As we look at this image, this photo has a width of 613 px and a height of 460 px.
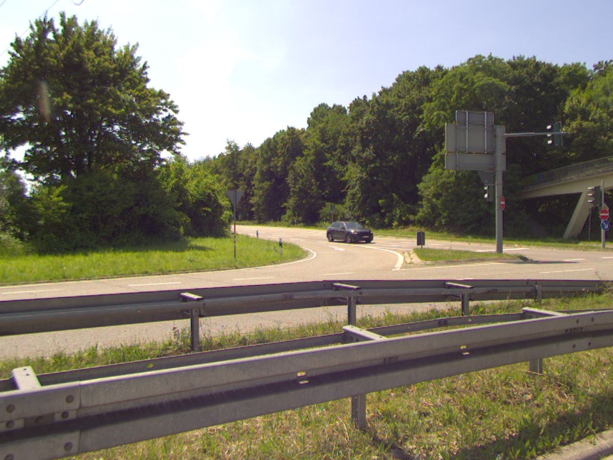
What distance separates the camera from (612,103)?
183 ft

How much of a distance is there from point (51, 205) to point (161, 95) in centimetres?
1055

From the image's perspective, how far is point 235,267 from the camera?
1712cm

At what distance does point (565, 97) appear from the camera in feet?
177

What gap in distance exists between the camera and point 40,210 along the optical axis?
2037cm

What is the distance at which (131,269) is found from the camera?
15965 millimetres

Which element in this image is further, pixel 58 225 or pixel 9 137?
pixel 9 137

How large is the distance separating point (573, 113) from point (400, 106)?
2008cm

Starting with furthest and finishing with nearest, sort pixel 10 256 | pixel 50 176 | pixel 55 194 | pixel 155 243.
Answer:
pixel 50 176, pixel 155 243, pixel 55 194, pixel 10 256

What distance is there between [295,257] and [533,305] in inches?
637

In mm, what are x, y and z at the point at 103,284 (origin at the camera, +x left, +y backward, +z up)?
(4909, -12156, -1273)

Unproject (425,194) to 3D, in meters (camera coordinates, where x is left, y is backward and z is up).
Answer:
(-13.53, -59.44, 3.88)

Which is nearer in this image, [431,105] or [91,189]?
[91,189]

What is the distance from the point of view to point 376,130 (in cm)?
6610

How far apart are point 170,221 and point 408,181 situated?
42772 mm

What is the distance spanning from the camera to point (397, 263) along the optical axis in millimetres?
18325

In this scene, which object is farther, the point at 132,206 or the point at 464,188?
the point at 464,188

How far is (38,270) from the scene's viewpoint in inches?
560

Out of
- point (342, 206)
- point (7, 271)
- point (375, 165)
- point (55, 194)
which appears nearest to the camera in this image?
point (7, 271)

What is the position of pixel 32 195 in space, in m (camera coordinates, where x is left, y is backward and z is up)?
(11.64, -21.02, 1.37)

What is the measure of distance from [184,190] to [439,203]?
3336 cm

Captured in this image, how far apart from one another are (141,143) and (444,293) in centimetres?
2075

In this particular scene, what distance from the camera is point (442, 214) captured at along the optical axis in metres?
56.7
